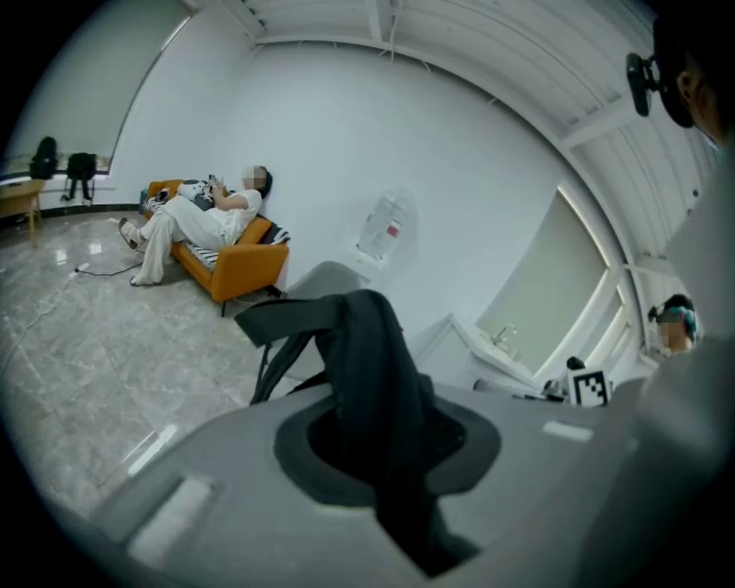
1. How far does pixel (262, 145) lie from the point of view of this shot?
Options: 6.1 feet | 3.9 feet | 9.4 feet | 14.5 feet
3.9 feet
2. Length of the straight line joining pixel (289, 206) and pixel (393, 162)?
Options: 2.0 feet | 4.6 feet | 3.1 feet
3.1 feet
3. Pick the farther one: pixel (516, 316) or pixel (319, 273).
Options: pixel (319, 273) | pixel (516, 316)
pixel (516, 316)
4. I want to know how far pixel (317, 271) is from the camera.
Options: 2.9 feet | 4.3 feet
2.9 feet
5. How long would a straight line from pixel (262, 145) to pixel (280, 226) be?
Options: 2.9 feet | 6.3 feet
2.9 feet
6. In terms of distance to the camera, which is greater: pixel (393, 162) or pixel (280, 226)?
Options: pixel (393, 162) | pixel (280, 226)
pixel (280, 226)
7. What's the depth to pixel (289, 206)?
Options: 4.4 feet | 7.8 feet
4.4 feet
